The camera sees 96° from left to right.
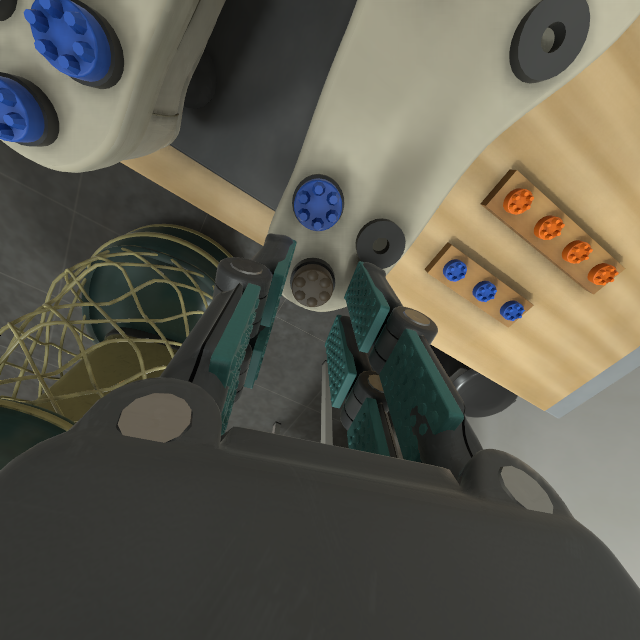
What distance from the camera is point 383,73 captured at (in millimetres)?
118

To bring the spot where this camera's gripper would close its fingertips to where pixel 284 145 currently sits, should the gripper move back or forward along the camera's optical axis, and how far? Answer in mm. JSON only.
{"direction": "forward", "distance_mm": 119}

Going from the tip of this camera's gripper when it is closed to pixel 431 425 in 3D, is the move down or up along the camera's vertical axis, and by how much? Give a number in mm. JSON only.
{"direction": "down", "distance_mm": 26}

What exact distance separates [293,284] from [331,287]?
2.0cm

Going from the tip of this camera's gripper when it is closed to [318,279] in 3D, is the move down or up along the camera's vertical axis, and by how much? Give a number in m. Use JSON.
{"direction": "up", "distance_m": 0.018}

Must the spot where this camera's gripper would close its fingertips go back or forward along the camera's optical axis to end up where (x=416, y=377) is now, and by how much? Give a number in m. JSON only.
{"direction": "back", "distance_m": 0.055}

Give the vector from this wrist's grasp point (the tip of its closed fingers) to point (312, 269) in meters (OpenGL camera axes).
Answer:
(0.000, 0.023, -0.017)

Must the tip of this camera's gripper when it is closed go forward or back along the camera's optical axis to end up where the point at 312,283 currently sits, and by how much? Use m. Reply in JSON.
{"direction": "forward", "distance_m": 0.020}

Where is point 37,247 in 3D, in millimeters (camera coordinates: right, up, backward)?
(-1063, 273, -1083)

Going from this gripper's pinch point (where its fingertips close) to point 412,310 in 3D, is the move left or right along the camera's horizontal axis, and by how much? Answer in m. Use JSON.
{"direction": "right", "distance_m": 0.035}

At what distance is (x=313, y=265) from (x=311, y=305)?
21 mm

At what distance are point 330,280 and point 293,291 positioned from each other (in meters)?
0.02

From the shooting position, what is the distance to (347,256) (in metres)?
0.16

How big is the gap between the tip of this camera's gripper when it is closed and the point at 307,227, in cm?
4.1

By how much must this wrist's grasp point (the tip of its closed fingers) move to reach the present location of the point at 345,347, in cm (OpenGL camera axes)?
(1.5, -1.4, 0.5)

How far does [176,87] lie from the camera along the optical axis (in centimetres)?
16.0

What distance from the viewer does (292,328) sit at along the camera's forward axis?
4.165 feet

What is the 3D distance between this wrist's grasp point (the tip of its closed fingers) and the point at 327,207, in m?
0.05

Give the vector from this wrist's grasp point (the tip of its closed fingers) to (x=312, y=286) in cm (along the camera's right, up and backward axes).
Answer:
(0.0, 1.5, -2.1)

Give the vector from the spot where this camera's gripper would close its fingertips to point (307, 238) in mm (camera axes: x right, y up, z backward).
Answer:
(-3, 40, -23)
